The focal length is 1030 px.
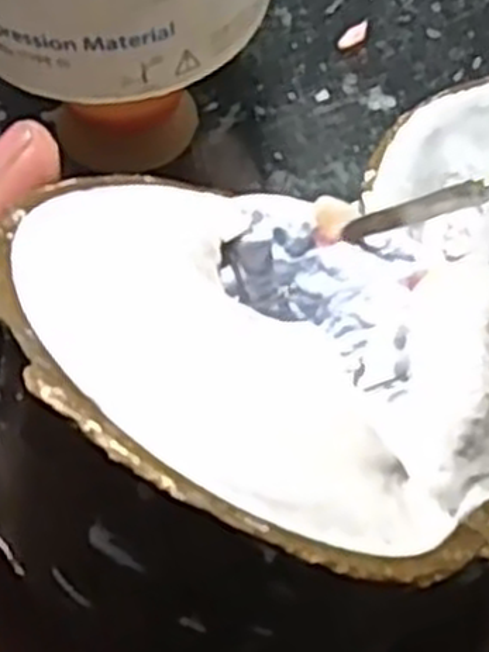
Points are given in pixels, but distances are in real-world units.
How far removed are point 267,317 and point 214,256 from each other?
14mm

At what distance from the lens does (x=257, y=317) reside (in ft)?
0.570

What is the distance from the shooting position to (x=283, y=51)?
0.346 metres

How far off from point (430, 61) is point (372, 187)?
0.291 ft

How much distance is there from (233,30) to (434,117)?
6.4 cm

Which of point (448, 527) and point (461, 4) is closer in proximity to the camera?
point (448, 527)

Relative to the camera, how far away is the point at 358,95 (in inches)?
13.28

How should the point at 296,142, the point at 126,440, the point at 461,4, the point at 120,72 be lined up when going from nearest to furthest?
the point at 126,440 < the point at 120,72 < the point at 296,142 < the point at 461,4

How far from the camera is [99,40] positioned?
250mm

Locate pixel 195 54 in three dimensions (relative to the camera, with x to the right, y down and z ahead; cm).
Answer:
(-1.3, -7.1, 26.4)

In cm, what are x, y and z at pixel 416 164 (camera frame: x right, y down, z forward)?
(4.7, -4.4, 28.0)

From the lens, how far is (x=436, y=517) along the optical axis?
0.130 metres

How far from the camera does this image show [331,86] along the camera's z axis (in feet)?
1.107

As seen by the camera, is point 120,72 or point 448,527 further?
point 120,72

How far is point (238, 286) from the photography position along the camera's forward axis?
0.562 ft

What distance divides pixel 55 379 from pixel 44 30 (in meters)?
0.155

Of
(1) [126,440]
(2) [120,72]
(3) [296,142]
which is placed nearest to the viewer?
(1) [126,440]

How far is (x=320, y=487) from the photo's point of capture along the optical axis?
12.1 cm

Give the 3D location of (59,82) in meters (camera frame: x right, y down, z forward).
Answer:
(-0.048, -0.063, 0.263)

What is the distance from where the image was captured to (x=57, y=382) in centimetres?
11.9

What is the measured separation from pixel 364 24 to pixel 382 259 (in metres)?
0.191
